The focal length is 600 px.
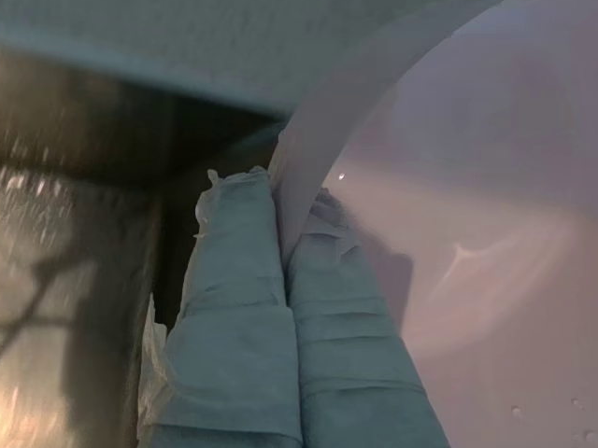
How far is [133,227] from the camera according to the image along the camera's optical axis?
455mm

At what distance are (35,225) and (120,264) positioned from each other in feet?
0.227

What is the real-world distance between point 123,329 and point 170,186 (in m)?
0.115

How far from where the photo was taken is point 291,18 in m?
0.283

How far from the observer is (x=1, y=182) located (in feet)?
1.357

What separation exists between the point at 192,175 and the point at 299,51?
0.150 metres

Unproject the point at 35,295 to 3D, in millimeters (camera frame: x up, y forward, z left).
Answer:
(-52, 419, 194)

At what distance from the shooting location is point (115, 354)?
44.1cm

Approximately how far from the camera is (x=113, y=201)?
17.68 inches

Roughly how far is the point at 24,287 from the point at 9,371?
0.061 meters

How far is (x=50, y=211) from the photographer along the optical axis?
429 mm

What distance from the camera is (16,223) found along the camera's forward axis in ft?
1.369

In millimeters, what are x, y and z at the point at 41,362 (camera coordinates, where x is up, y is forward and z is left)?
(-102, 417, 188)

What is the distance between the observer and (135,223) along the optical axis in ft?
1.497

